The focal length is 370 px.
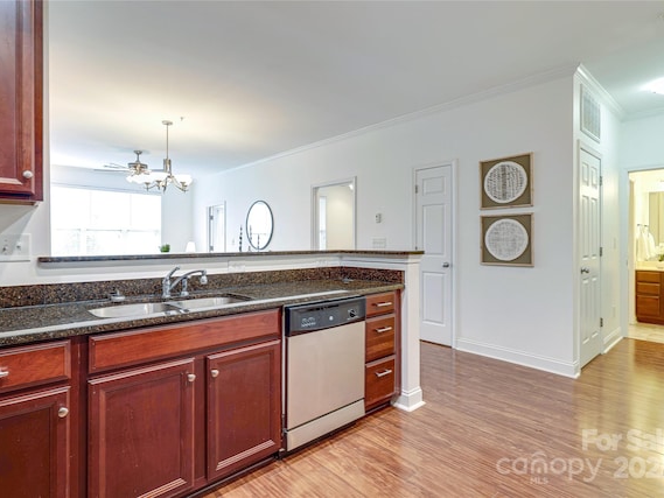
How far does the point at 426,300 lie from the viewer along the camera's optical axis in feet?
13.9

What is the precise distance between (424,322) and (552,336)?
1350 mm

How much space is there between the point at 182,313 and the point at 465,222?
124 inches

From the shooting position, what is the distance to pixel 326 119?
14.9 ft

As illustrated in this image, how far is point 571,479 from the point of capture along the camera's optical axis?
1841 mm

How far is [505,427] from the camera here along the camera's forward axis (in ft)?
7.67

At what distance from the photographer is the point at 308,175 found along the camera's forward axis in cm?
587

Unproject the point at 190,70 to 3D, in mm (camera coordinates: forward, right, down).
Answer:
(3188, -1236, -1563)

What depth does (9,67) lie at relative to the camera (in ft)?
4.68

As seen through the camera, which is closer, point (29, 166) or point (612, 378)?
point (29, 166)

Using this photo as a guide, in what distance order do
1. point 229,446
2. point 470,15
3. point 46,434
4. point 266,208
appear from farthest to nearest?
1. point 266,208
2. point 470,15
3. point 229,446
4. point 46,434

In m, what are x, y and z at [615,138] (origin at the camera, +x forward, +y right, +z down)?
(4.26, 3.28, -1.28)

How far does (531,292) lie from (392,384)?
5.79 feet

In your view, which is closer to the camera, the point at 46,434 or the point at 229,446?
the point at 46,434

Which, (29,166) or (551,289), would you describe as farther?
(551,289)

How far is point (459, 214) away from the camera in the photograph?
3.94m

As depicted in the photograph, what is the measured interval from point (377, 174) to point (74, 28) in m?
3.34

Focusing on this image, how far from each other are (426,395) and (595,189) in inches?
108

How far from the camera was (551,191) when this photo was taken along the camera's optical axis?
130 inches

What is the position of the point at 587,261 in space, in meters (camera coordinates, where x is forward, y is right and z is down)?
(3.51, 2.44, 0.12)

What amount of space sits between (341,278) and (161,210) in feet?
21.1

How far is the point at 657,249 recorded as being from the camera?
5456 millimetres

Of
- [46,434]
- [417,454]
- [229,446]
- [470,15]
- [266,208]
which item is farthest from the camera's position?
[266,208]
